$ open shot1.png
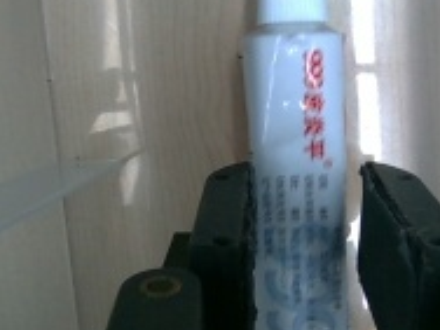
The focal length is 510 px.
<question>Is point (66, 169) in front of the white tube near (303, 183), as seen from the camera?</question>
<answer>No.</answer>
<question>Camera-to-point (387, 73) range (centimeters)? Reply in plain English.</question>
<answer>It's about 11.9 cm away.</answer>
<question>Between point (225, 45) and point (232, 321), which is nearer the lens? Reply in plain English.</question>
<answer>Point (232, 321) is nearer the lens.</answer>
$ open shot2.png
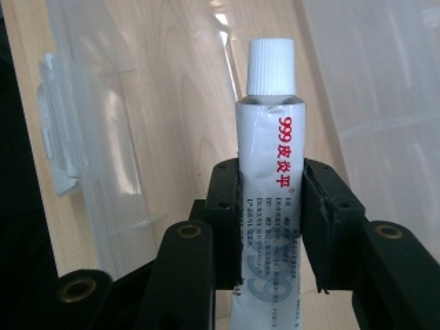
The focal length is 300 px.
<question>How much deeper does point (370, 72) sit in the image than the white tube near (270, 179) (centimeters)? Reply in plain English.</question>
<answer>Point (370, 72) is farther by 17.0 cm.</answer>
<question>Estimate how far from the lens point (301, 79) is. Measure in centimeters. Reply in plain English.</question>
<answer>The depth is 25.7 cm.</answer>
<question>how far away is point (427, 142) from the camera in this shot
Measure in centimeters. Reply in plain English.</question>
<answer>That's 25.7 cm.</answer>
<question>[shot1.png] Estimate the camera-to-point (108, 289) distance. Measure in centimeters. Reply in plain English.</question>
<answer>That's 13.2 cm.</answer>
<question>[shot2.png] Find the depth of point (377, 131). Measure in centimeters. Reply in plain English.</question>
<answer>Its depth is about 25.6 cm.</answer>
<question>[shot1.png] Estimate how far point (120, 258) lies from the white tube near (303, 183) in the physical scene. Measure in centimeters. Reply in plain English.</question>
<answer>That's roughly 6.0 cm.</answer>
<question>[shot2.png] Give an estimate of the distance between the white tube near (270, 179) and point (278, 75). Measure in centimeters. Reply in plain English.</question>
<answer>I'd say 3.2 cm.</answer>
